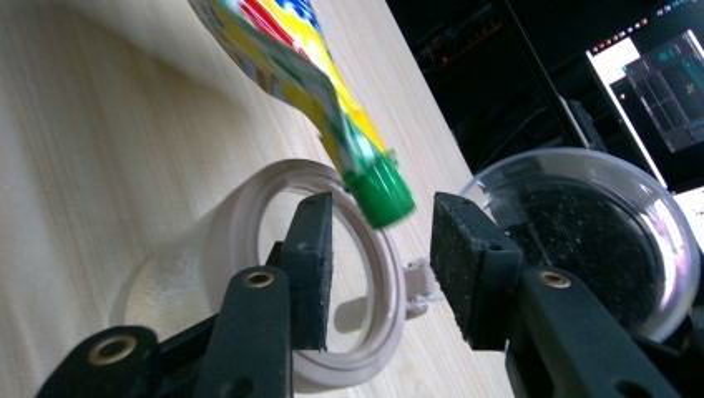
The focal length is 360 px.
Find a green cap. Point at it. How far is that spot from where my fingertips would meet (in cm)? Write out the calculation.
Where the fingertips would meet: pixel (379, 219), depth ≈ 11.2 cm
Green cap: pixel (377, 188), depth ≈ 10.5 cm
Ahead = object depth - fingertip depth = 10.5 - 11.2 = -0.7 cm
Right of the fingertips ≈ -0.1 cm
Down from the fingertips ≈ -1.0 cm
Distance = sqrt(ahead^2 + right^2 + down^2) = sqrt((-0.7)^2 + (-0.1)^2 + (-1.0)^2) = 1.2 cm
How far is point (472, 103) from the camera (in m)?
1.914
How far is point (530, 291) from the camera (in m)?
0.067
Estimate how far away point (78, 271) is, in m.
0.150
